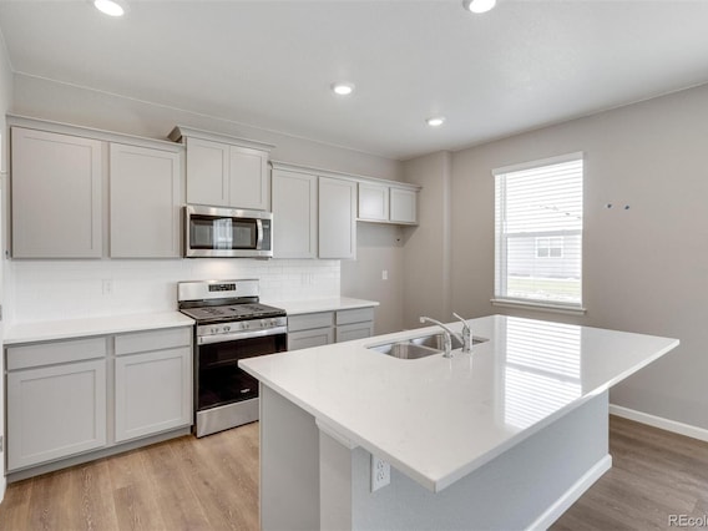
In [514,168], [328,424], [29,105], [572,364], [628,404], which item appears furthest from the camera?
[514,168]

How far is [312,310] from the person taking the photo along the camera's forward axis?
3.52 metres

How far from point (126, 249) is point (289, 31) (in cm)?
190

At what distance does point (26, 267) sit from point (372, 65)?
2.78m

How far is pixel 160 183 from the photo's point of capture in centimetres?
296

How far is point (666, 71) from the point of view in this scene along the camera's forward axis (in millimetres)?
2699

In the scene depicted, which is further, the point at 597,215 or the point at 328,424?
the point at 597,215

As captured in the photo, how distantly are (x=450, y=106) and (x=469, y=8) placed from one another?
1326mm

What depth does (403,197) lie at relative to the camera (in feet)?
15.6

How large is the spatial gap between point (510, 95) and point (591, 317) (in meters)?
2.06

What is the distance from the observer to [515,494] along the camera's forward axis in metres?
1.83

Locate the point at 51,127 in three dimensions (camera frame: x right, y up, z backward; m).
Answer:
(-2.00, 0.91, -2.54)

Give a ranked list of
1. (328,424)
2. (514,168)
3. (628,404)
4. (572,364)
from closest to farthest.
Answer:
(328,424)
(572,364)
(628,404)
(514,168)

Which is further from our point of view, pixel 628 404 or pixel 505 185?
pixel 505 185

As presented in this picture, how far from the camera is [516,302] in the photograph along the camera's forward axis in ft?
13.1

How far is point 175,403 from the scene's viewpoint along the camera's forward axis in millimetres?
2800

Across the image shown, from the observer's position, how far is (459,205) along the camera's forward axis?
15.0 ft

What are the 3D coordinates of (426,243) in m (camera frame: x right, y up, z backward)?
(0.90, 0.27, -4.81)

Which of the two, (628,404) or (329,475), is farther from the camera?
(628,404)

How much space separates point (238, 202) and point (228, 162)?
0.34 meters

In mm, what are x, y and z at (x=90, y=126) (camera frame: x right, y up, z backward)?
(-2021, 1066, -2945)

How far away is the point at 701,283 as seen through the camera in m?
2.89

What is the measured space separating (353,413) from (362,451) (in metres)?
0.11
